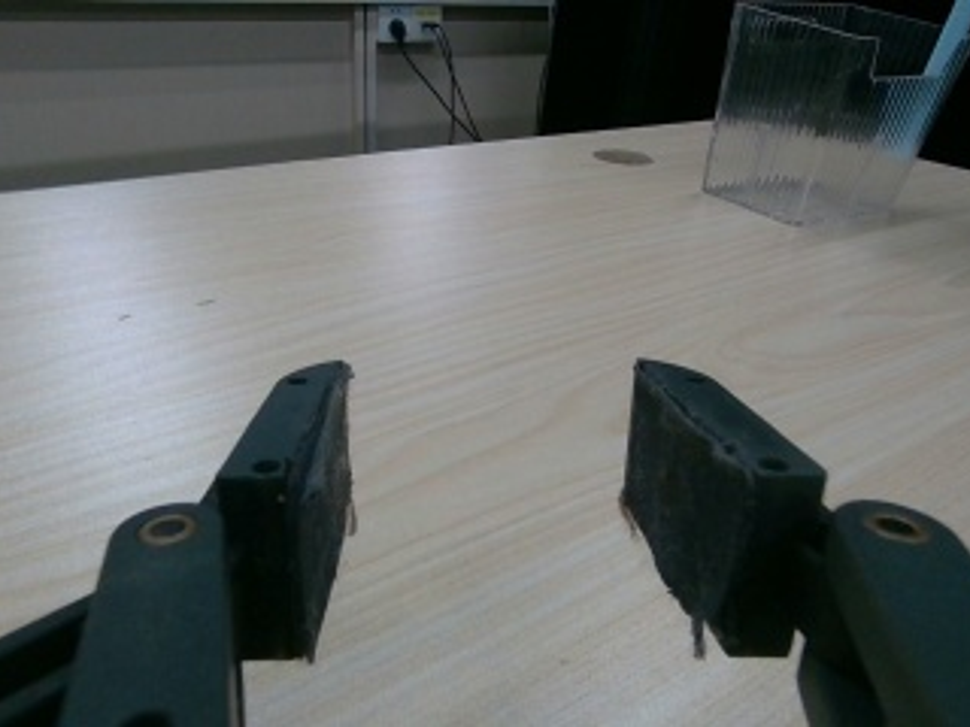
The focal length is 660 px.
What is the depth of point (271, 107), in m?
1.591
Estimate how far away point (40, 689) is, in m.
0.059
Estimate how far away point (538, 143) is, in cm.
55.6
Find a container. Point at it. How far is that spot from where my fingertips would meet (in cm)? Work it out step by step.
Where the fingertips would meet: at (495, 407), depth ~ 11.4 cm
Container: at (826, 128), depth ~ 36.5 cm
Forward = object depth - fingertip depth = 36.5 - 11.4 = 25.1 cm
Right of the fingertips ~ 20.6 cm
Down from the fingertips ~ -13.9 cm
Distance = sqrt(forward**2 + right**2 + down**2) = sqrt(25.1**2 + 20.6**2 + (-13.9)**2) = 35.3 cm
